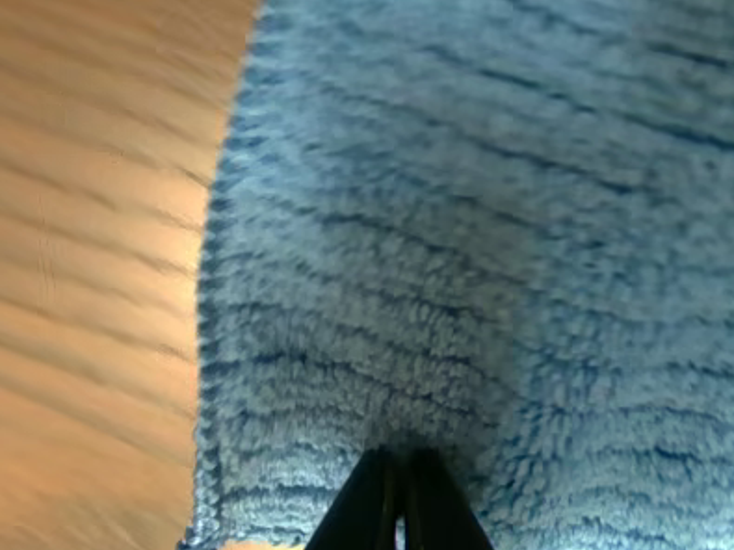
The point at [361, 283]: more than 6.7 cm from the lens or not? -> Yes.
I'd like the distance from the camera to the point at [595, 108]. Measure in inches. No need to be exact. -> 3 in.
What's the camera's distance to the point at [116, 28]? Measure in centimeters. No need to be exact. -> Estimated at 7 cm.
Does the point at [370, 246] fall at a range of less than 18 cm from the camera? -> Yes.
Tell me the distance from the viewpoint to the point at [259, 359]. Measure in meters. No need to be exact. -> Maybe 0.09 m.
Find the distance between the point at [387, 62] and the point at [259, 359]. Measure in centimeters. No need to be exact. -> roughly 5 cm
